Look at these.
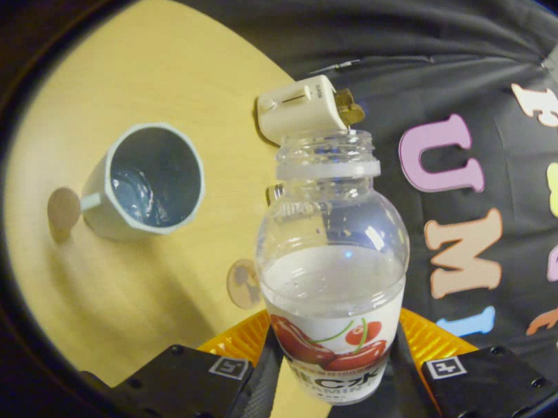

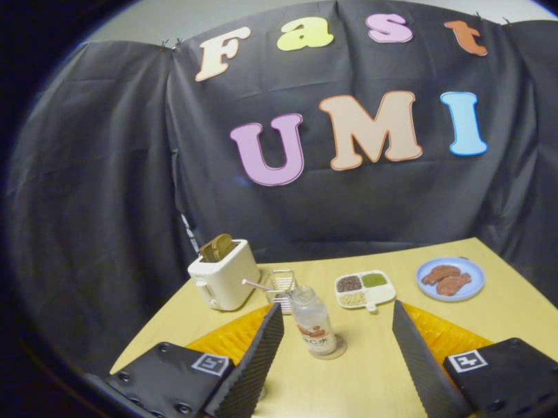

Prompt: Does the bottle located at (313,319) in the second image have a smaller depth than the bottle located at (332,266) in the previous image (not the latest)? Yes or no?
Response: No

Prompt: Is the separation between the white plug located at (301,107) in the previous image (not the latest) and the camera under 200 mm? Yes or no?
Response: No

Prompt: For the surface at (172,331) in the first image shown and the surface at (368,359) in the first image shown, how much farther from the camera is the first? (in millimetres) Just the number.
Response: 134

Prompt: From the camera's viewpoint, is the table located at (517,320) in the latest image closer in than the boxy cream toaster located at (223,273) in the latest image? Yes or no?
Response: Yes

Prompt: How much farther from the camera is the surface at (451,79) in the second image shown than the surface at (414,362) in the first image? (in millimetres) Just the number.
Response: 483

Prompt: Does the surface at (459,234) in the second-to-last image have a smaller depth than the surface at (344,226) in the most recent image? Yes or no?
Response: Yes

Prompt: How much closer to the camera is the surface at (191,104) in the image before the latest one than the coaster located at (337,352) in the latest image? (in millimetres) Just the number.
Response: 49

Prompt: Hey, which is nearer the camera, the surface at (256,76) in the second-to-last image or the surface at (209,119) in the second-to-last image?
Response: surface at (209,119) in the second-to-last image

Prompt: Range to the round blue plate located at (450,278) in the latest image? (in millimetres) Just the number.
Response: 456

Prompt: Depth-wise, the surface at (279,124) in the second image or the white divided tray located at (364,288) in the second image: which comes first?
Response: white divided tray located at (364,288) in the second image

